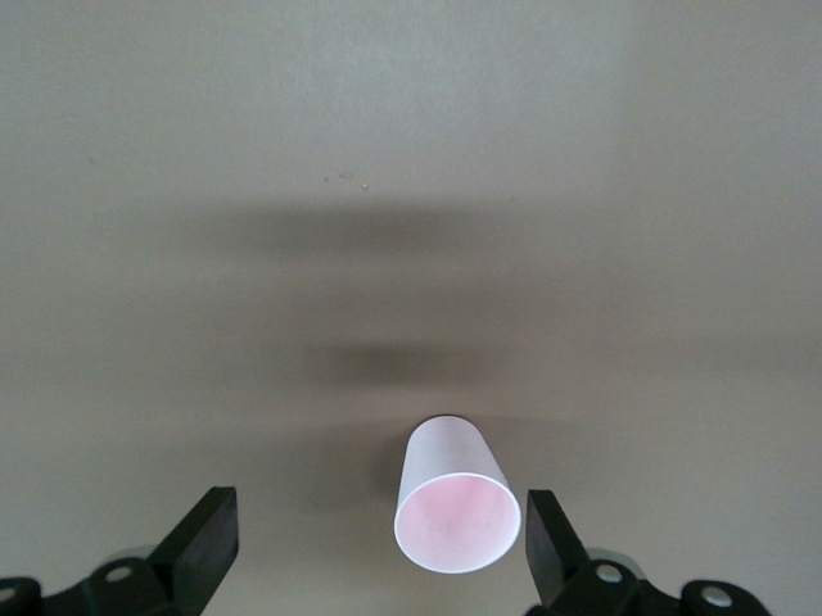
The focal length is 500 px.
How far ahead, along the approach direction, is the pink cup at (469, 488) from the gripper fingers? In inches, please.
7.6 inches
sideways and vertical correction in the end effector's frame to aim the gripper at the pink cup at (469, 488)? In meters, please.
Right by 0.050 meters, down by 0.083 meters
